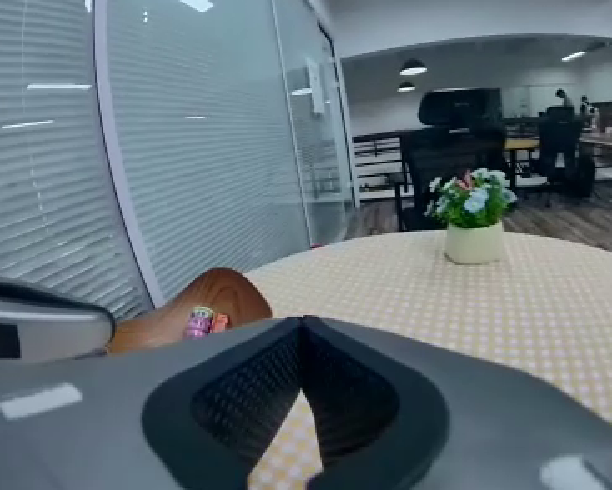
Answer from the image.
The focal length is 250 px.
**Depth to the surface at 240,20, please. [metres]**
Roughly 0.816 m.

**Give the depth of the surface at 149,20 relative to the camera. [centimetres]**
Roughly 45.3 cm.

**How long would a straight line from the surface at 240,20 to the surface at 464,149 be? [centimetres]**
Roughly 116.9 cm.

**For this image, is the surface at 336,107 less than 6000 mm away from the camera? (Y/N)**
Y.

